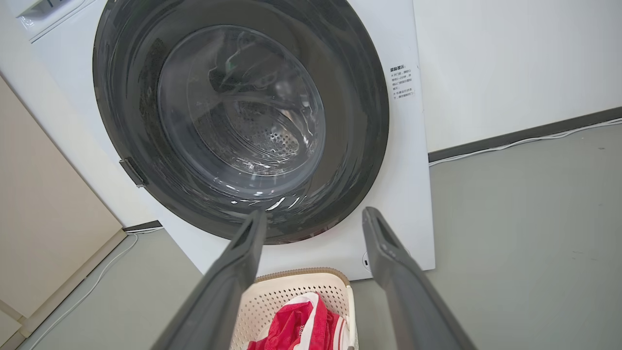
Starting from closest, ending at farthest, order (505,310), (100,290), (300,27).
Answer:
(300,27) → (505,310) → (100,290)

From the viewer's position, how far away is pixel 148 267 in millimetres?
843

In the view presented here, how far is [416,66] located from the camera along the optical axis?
0.33 m

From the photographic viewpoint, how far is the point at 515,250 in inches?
21.10

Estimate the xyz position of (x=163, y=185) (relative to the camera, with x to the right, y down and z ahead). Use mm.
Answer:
(-279, 20, 452)

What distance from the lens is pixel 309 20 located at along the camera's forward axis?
28.4 centimetres

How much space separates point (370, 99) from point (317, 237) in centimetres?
31.1

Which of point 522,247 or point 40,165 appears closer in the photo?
point 522,247

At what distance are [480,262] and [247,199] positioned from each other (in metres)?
0.53

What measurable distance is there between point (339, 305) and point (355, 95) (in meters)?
0.40

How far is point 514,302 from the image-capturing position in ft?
1.49

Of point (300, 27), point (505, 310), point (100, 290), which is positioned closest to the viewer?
point (300, 27)

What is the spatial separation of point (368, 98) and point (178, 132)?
0.35m

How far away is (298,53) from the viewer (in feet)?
1.02

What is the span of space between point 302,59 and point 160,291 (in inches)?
31.30

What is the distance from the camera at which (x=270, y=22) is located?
0.987 ft

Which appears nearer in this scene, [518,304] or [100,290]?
[518,304]

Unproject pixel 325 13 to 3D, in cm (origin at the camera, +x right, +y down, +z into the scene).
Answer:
(1.7, -18.5, 27.3)

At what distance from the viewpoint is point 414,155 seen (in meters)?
0.40

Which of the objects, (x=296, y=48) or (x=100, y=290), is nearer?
(x=296, y=48)

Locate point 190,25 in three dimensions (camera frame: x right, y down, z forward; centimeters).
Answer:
(-17.3, -21.5, 33.9)

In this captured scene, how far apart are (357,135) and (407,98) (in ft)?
0.30

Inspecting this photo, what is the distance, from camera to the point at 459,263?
21.85 inches
